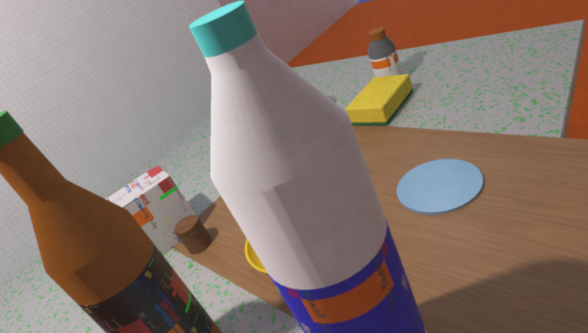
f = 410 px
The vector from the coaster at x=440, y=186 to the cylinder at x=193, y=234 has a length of 33.5 cm.
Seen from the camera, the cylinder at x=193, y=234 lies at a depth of 57.7 cm.
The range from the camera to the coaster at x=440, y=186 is 50.6 cm.
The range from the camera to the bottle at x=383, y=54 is 74.9 cm.
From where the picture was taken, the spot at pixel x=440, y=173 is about 52.5 cm away.
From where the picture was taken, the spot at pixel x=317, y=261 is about 23.4 cm away.
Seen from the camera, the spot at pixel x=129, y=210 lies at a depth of 58.2 cm.
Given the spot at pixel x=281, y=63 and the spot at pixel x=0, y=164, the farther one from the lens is the spot at pixel x=0, y=164.
